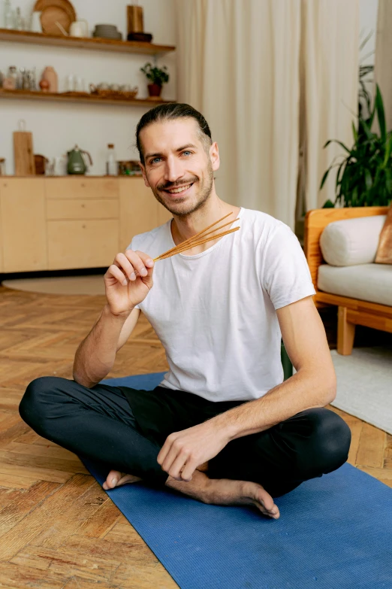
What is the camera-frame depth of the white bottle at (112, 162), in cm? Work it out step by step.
Edges: (111, 143), (111, 176)
Physical span across the view ~ 31.3 cm
Span in pixels = 176 - 143 = 33 px
Focal length ~ 620 px
Depth = focal length * physical span / span in pixels = 620 * 31.3 / 33 = 588.1 cm
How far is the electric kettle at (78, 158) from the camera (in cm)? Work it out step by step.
Edges: (75, 144), (75, 175)
Physical span across the view ~ 27.9 cm
Span in pixels = 175 - 144 = 31 px
Depth = focal length * physical span / span in pixels = 620 * 27.9 / 31 = 558.0 cm
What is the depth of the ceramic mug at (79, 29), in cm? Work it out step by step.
Edges: (69, 28), (88, 28)
Physical span across the view ~ 16.8 cm
Span in pixels = 88 - 69 = 19 px
Depth = focal length * physical span / span in pixels = 620 * 16.8 / 19 = 548.2 cm
